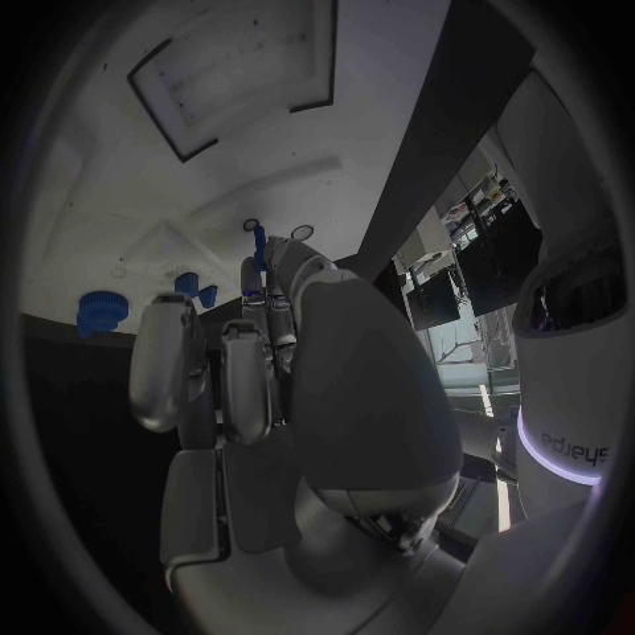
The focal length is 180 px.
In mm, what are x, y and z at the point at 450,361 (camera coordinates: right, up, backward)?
(2709, -709, -2859)

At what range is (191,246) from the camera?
12.0 cm

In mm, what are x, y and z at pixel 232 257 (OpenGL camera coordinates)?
(-77, 45, -155)

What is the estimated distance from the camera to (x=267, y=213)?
122 mm

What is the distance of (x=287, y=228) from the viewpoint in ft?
0.485

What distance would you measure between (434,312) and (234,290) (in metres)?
1.709

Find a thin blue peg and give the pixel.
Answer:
[259,246]

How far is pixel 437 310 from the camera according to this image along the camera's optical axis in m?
1.391

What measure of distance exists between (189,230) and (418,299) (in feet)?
5.820

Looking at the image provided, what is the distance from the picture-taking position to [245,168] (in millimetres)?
87

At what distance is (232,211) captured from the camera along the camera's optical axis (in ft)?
0.348

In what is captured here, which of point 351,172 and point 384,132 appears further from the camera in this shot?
point 351,172

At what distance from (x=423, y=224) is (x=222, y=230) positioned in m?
1.636

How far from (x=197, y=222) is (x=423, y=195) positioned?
235 millimetres

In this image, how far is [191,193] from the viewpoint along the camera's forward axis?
0.084 m

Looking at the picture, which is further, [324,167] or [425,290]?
[425,290]

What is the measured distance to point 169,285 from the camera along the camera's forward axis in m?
0.144
